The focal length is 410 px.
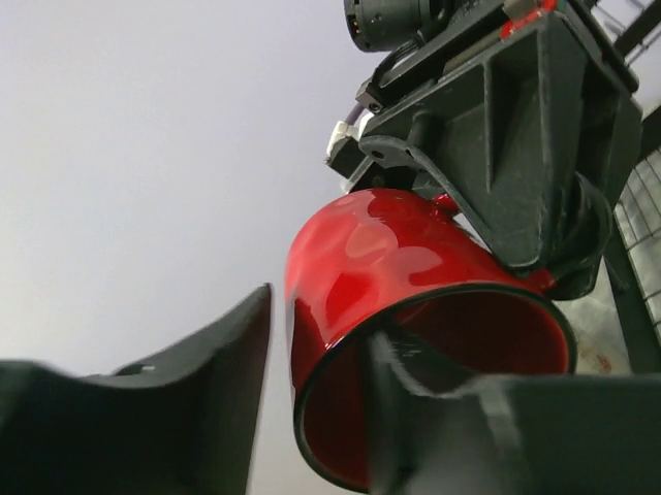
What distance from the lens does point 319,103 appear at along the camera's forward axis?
0.678 metres

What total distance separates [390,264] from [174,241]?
0.591 m

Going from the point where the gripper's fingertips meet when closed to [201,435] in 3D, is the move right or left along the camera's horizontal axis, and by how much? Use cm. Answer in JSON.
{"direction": "left", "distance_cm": 1.7}

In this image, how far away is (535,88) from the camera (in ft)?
0.438

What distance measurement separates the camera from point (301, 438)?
4.77 inches

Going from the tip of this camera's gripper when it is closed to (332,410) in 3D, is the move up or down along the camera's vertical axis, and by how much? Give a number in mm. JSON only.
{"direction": "down", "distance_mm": 39}

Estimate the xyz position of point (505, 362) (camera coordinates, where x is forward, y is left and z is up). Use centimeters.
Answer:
(14.3, -6.3, -4.0)

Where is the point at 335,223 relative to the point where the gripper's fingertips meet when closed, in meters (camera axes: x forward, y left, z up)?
(0.004, -0.008, 0.028)

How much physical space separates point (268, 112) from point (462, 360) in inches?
23.33

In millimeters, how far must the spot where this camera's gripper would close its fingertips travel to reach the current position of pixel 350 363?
28

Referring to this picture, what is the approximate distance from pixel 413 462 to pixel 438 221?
0.314 feet

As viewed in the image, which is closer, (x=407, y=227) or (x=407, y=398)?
(x=407, y=398)

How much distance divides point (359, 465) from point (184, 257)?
575 mm

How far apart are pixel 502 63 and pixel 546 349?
0.097 m

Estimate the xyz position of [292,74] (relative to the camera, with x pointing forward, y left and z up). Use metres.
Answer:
(0.666, 0.060, 0.290)

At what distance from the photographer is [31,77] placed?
60.1 centimetres

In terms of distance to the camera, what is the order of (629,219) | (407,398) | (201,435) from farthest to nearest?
1. (629,219)
2. (201,435)
3. (407,398)

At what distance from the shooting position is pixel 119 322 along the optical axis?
0.623 metres

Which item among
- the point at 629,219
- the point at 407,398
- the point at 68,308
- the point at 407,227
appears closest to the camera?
the point at 407,398

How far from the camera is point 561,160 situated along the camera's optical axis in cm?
11.5

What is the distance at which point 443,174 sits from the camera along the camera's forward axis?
153mm

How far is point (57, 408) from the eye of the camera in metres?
0.040

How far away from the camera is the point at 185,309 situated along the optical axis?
65.4 centimetres

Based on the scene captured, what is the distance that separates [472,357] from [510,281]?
0.054 meters

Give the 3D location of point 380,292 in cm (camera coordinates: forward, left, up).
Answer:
(10.8, -1.4, -1.1)

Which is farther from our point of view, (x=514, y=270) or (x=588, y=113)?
(x=588, y=113)

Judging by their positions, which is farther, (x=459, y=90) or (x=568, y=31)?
(x=459, y=90)
